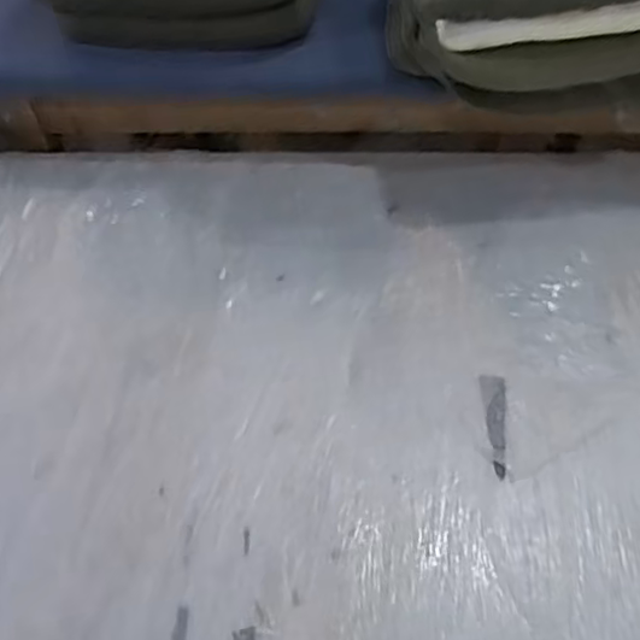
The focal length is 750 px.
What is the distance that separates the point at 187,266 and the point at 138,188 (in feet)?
0.703

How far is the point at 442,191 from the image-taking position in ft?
4.121

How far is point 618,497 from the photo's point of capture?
854 mm

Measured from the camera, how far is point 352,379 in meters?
1.011

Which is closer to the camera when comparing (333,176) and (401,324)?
(401,324)

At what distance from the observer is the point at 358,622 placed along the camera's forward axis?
2.597 ft

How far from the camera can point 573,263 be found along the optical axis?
3.697 ft

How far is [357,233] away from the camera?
47.37 inches

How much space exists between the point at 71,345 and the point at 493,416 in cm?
60.3

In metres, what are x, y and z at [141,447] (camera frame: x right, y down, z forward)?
(-0.230, 0.173, 0.976)

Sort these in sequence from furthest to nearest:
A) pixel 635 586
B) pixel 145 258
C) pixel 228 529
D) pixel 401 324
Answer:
pixel 145 258 > pixel 401 324 > pixel 228 529 > pixel 635 586

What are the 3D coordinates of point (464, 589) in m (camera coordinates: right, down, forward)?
(0.166, 0.310, 0.804)

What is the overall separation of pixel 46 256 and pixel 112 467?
1.370 ft

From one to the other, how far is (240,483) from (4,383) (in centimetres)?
38.4

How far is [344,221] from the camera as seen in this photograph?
1222 millimetres

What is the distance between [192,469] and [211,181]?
54.0 centimetres

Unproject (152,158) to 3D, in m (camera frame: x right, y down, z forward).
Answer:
(-0.281, -0.263, 1.365)

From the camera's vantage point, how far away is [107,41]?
1326 mm

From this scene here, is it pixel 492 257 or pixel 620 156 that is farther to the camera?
pixel 620 156

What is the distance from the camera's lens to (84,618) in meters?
0.830

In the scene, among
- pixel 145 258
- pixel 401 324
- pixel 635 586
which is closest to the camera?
pixel 635 586

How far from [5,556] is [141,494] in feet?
0.561
